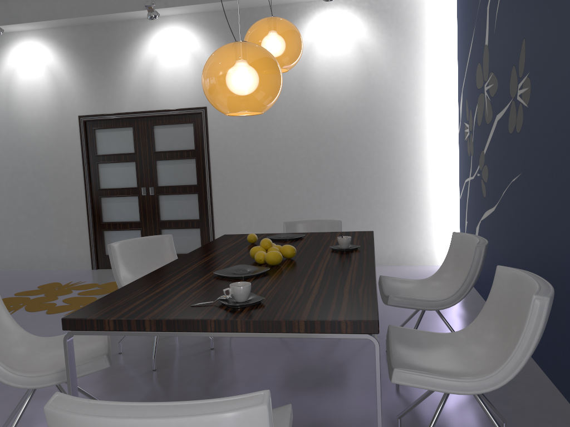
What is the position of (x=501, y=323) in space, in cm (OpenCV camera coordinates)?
(91, 47, 208)

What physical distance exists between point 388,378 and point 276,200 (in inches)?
138

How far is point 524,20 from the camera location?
10.1 feet

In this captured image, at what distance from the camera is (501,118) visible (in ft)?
12.0

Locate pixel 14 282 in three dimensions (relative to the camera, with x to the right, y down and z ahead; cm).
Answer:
(-336, 85, 613)

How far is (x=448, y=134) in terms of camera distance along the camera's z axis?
574cm

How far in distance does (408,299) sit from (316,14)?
4.17 m

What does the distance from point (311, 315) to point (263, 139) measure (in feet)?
15.2

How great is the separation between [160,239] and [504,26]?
9.66ft

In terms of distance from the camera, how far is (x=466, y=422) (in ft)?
7.89

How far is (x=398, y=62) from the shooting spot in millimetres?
5746

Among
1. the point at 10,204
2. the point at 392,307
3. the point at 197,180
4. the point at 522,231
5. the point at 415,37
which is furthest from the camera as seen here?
the point at 10,204

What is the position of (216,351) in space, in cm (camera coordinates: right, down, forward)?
(-48, 98, 349)

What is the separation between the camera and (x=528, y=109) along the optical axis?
3042 millimetres

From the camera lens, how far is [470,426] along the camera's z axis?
7.77 ft

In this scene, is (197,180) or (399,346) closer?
(399,346)

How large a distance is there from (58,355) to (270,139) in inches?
165

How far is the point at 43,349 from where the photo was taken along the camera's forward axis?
2364 millimetres

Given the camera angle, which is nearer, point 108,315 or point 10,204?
point 108,315

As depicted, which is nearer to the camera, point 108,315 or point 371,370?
point 108,315

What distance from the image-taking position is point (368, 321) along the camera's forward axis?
1.59 metres

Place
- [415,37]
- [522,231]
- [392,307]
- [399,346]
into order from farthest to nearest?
[415,37]
[392,307]
[522,231]
[399,346]

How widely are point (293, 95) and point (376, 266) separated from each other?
2.32 m
